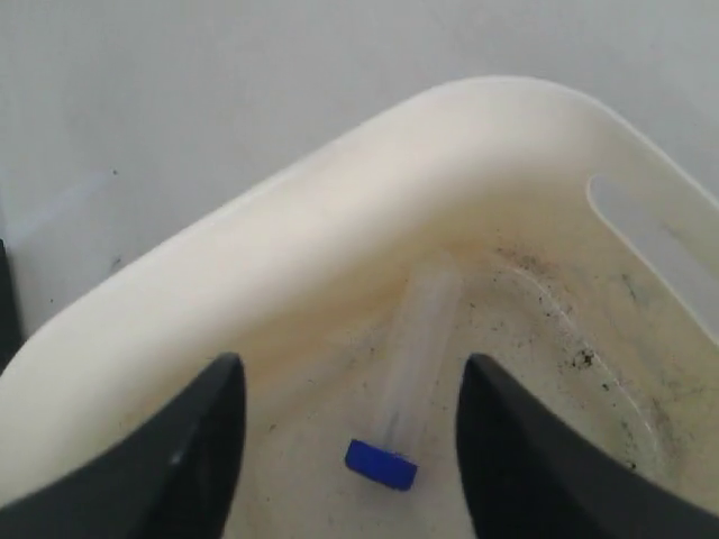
Could you estimate how far the blue cap at (382, 465) is from the camera?
11.0 inches
Would you mind estimating how wide the blue cap at (382, 465) is?
0.6 inches
How far does the blue cap at (382, 465) extend at its longest?
1.4 inches
